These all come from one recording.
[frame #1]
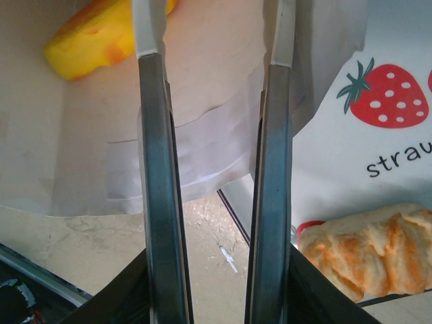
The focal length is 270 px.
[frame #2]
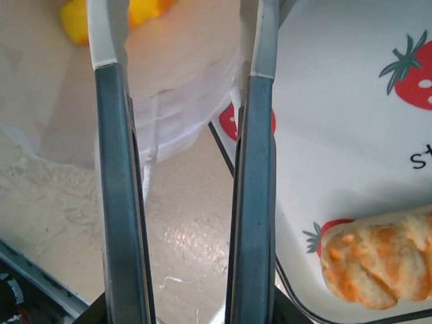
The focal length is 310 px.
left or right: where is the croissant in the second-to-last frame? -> Right.
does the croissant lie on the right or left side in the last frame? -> Right.
